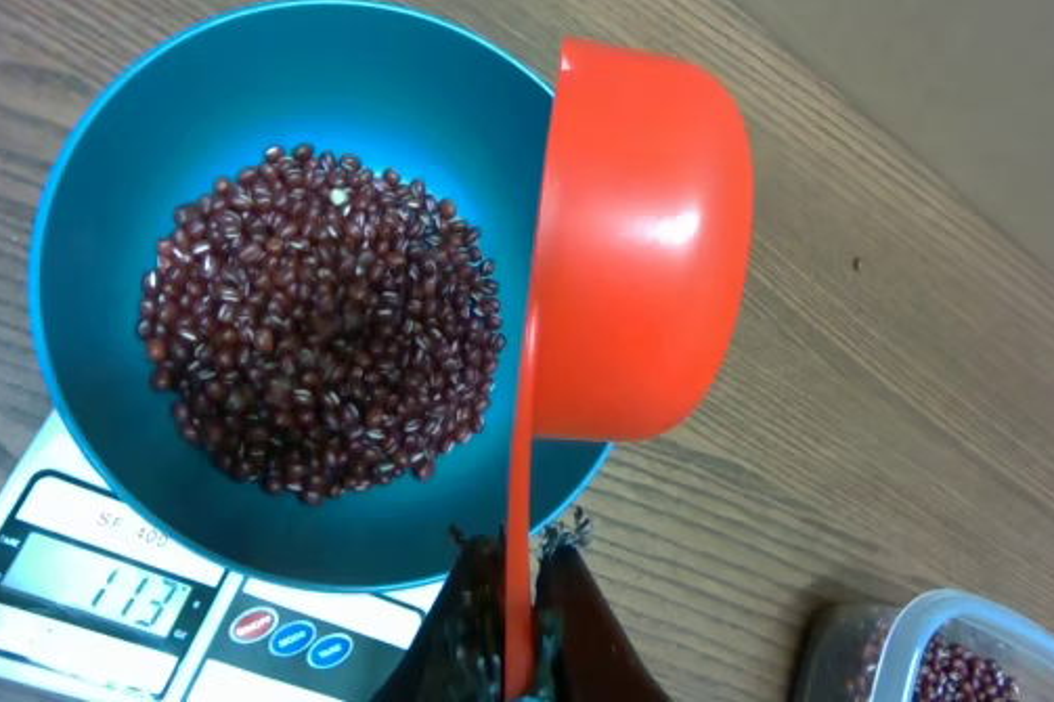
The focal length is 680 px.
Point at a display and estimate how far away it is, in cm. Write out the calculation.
Location: (66, 575)
Endpoints: (87, 612), (106, 556)
Span in pixels = √((106 − 87)² + (612 − 556)²) = 59 px
True span ≈ 1.8 cm
Depth = focal length × true span / span in pixels = 680 × 1.8 / 59 = 20.7 cm
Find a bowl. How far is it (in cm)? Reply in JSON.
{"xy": [359, 76], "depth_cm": 22.3}
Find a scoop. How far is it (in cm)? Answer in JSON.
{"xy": [642, 239], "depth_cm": 9.4}
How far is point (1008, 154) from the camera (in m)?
0.47
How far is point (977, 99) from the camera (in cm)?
44.2
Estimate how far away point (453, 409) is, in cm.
24.7
